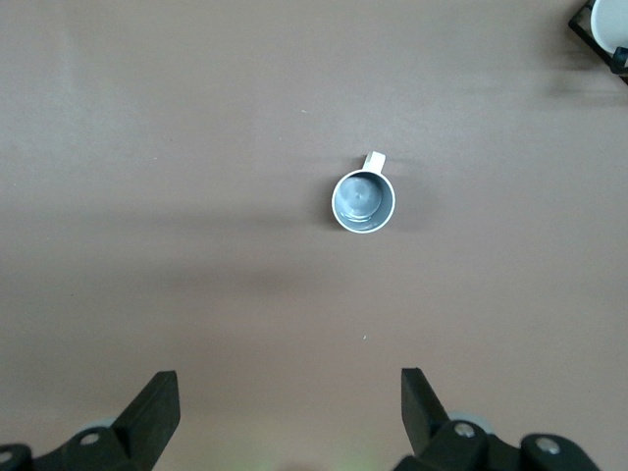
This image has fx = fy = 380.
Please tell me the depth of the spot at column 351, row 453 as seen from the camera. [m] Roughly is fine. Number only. 0.68
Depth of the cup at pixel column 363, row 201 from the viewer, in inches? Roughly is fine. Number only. 23
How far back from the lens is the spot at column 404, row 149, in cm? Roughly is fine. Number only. 58
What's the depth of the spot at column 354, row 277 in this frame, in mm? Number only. 616
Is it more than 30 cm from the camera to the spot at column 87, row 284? Yep
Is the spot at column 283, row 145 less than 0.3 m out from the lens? Nope
